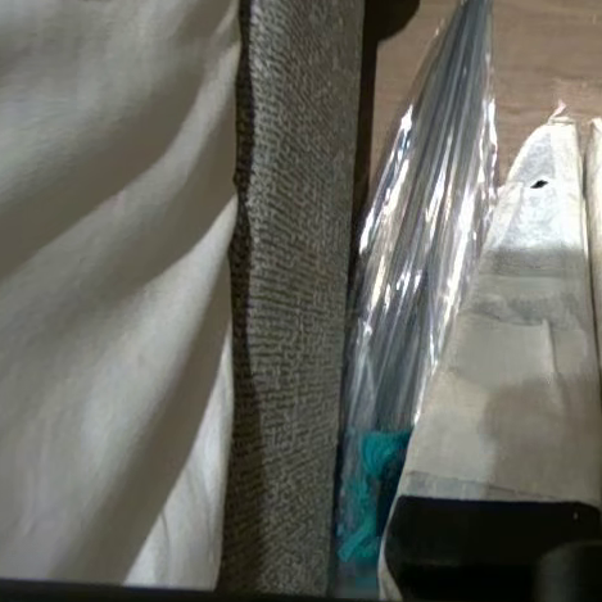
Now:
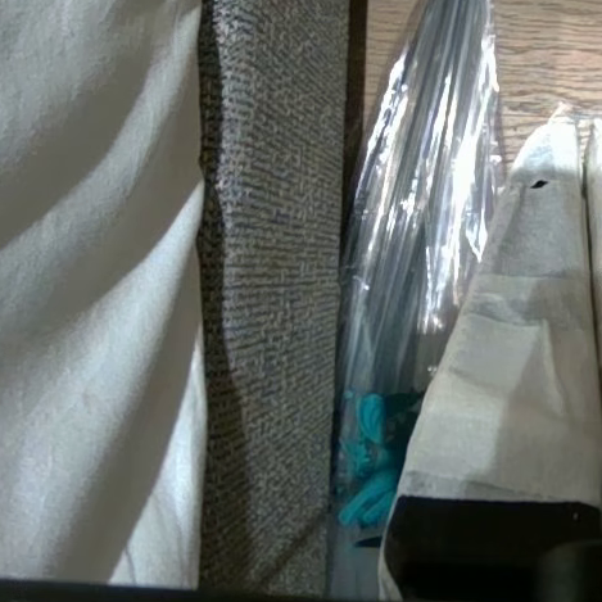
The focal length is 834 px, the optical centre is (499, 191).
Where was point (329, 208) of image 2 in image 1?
[339, 246]
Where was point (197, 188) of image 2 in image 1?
[231, 201]
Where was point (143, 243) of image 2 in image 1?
[189, 237]
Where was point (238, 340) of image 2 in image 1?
[259, 347]
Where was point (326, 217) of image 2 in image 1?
[336, 254]
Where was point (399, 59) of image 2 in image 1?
[406, 115]
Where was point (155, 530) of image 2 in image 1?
[188, 500]
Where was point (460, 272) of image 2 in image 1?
[459, 316]
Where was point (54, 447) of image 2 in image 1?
[114, 397]
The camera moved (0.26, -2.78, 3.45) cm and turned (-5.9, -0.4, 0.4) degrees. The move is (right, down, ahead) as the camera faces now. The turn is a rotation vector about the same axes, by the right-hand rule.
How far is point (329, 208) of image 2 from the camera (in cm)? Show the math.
In image 1: (339, 246)
Lens distortion: small
Without the rotation = (339, 246) rotated by (5.9, 0.4, -0.4) degrees = (345, 161)
Shift in y = 161 - 208 = -47 px
Pixels from centre = 161 - 191 = -30 px
Depth = (focal length × move down - pixels from centre × move ahead) / shift = (834 × (-2.78) - (-30) × 3.45) / (-47) = (-2318.52 - (-103.5)) / (-47) = -2215.02 / (-47) = 47.1 cm
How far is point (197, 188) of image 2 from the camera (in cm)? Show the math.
In image 1: (231, 201)
Lens distortion: small
Without the rotation = (231, 201) rotated by (5.9, 0.4, -0.4) degrees = (236, 117)
Shift in y = 117 - 188 = -71 px
Pixels from centre = 117 - 191 = -74 px
Depth = (focal length × move down - pixels from centre × move ahead) / shift = (834 × (-2.78) - (-74) × 3.45) / (-71) = (-2318.52 - (-255.3)) / (-71) = -2063.22 / (-71) = 29.1 cm
